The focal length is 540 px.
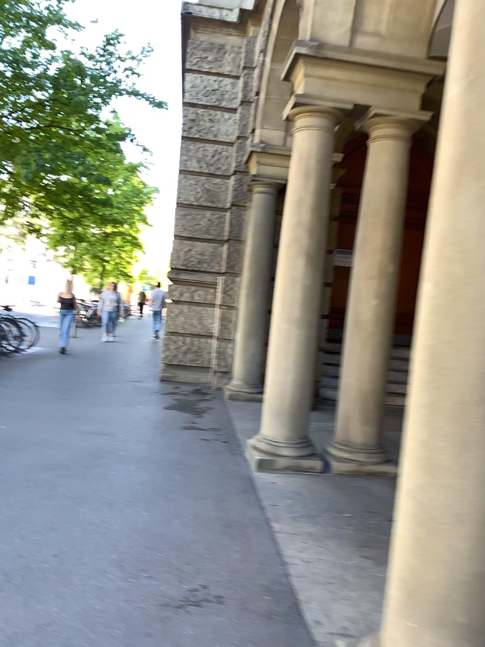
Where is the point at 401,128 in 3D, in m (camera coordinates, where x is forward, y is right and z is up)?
(4.70, 1.37, 1.67)

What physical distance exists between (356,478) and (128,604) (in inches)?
95.8

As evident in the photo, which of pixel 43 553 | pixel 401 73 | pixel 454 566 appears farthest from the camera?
pixel 401 73

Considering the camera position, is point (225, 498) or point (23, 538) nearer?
point (23, 538)

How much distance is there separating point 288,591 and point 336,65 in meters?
3.96

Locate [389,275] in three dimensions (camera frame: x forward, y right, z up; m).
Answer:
(4.72, 1.27, 0.40)

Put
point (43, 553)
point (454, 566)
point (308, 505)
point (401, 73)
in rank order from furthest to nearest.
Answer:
point (401, 73) > point (308, 505) > point (43, 553) > point (454, 566)

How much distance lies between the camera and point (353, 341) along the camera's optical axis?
475 centimetres

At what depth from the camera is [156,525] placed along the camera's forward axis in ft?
10.9

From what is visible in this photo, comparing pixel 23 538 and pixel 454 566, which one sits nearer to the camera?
pixel 454 566

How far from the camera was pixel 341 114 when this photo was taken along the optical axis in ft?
15.5

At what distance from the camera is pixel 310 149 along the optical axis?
4605 mm

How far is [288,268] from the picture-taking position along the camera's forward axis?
181 inches

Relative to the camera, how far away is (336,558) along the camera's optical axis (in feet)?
10.0

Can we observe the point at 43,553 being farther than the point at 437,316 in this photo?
Yes

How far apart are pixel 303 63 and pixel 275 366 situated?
2.56 metres

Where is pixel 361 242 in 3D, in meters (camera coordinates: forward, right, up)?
(4.68, 1.02, 0.68)

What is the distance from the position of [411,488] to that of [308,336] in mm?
2886

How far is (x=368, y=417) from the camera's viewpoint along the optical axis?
473 centimetres

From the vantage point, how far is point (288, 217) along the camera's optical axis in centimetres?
459

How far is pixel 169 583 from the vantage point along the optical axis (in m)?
2.69

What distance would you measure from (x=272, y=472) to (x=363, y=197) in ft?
8.08

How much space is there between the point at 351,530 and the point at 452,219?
2381 mm
